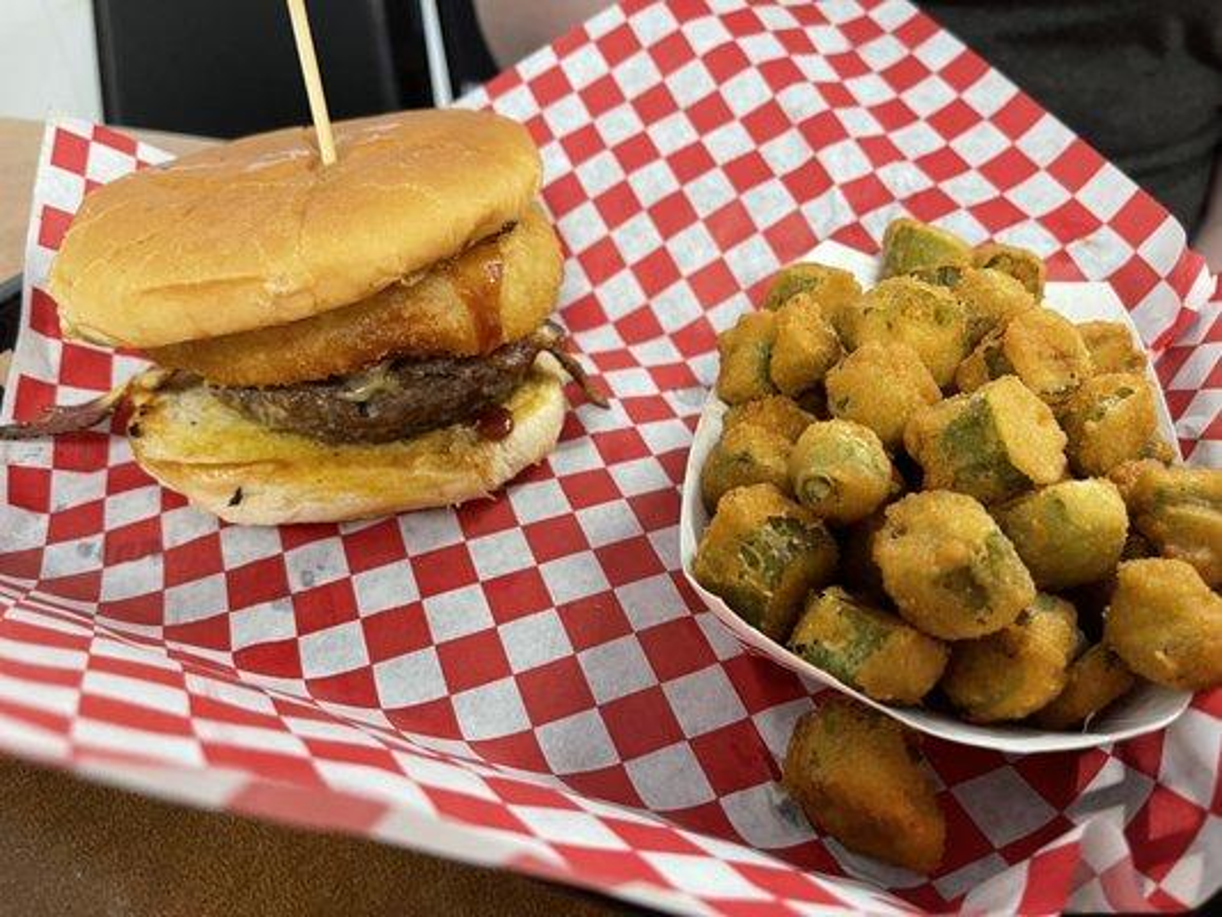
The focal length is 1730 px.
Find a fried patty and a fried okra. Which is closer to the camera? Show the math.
Fried patty: pixel (400, 319), depth ~ 40.9 cm
Fried okra: pixel (865, 785), depth ~ 34.1 cm
Compare the depths: 34.1 < 40.9
Closer to the camera: fried okra
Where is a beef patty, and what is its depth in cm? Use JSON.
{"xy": [393, 393], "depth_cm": 41.5}
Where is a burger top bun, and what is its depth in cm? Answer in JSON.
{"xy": [285, 225], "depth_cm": 39.6}
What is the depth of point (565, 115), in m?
0.532
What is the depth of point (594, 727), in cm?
38.3
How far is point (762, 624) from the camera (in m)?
0.352
